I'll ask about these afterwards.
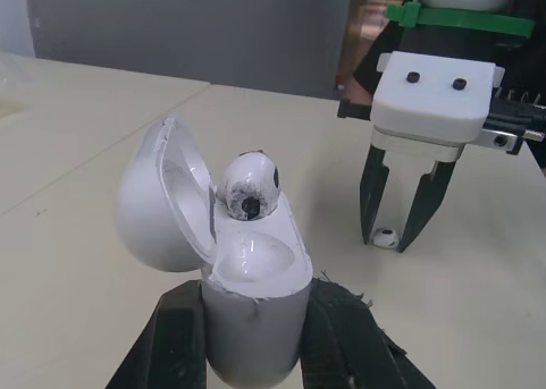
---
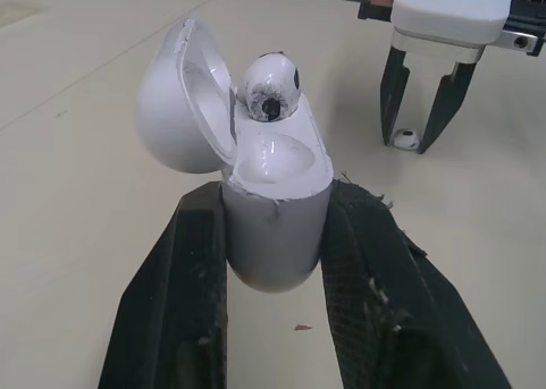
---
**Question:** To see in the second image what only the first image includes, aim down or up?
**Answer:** Up.

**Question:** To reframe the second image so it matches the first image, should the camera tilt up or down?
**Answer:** Up.

